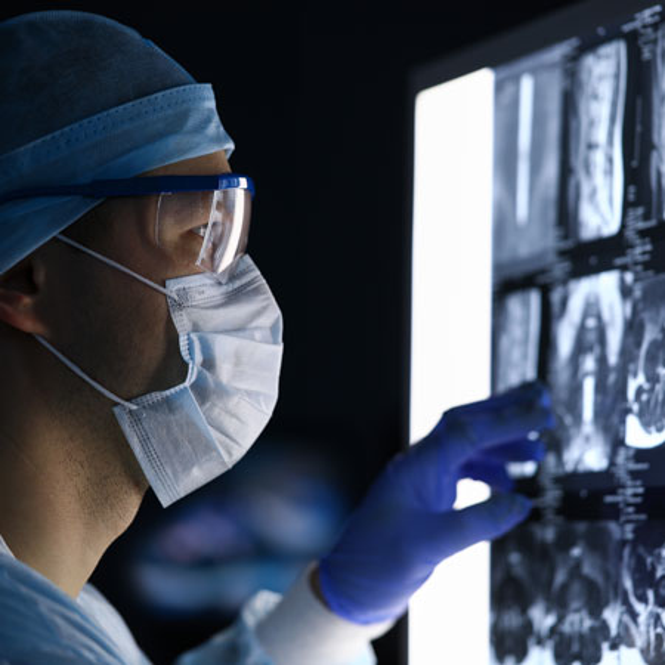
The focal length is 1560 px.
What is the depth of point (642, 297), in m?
0.802
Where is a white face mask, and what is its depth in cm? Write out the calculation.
Location: (210, 384)
Edge pixels: (166, 506), (246, 254)
Span in pixels = sqrt((246 - 166)**2 + (506 - 254)**2) = 264 px
True span ~ 14.6 cm
Depth = focal length * true span / span in pixels = 1560 * 14.6 / 264 = 86.3 cm
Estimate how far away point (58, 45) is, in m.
0.837
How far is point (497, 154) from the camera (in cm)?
89.2
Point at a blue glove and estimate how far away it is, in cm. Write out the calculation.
Location: (429, 500)
Edge pixels: (331, 609), (544, 390)
Span in pixels = sqrt((544 - 331)**2 + (609 - 390)**2) = 305 px
True span ~ 17.8 cm
Depth = focal length * true span / span in pixels = 1560 * 17.8 / 305 = 91.0 cm
